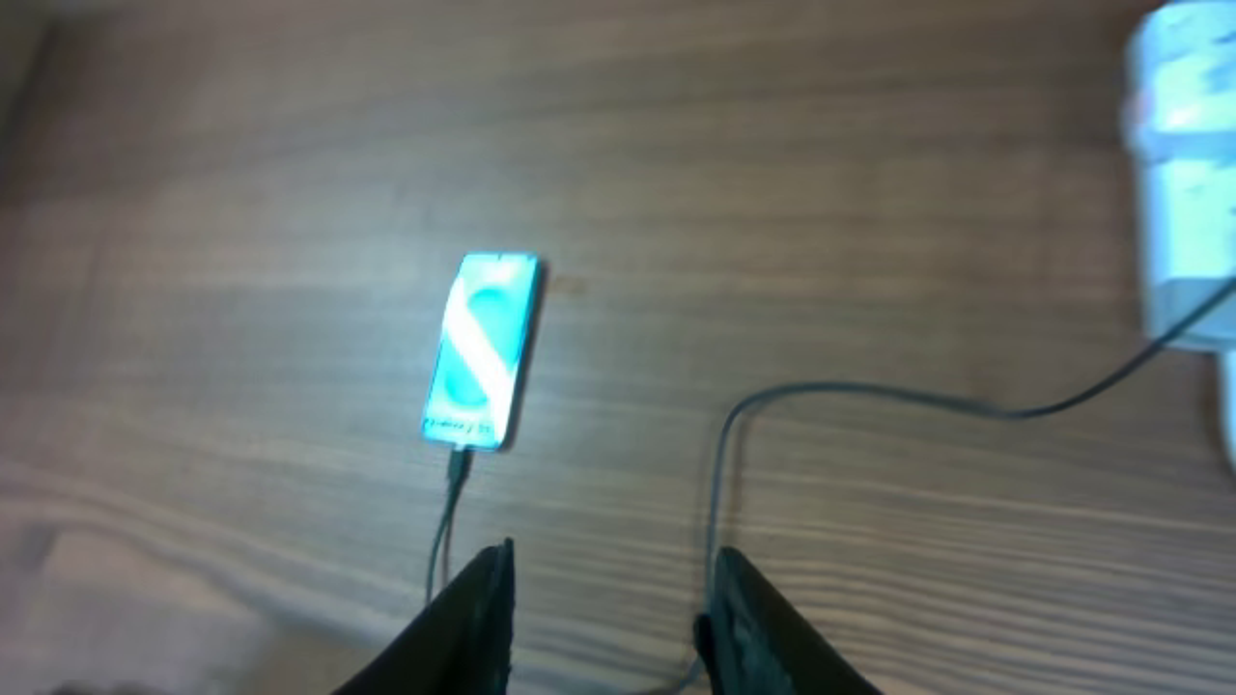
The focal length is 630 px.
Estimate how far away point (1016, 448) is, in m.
0.35
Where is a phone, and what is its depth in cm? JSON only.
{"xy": [495, 288], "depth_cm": 47.4}
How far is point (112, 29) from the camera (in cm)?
76.3
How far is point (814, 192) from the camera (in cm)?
42.6
